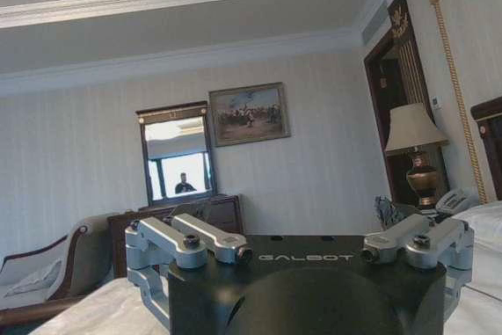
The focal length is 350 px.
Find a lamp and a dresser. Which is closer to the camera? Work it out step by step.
Lamp: at (413, 128), depth ≈ 232.0 cm
Dresser: at (221, 207), depth ≈ 308.6 cm
Compare the depths: 232.0 < 308.6
Answer: lamp
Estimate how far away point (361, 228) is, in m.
3.56
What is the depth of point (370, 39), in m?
3.60
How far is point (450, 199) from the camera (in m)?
2.08
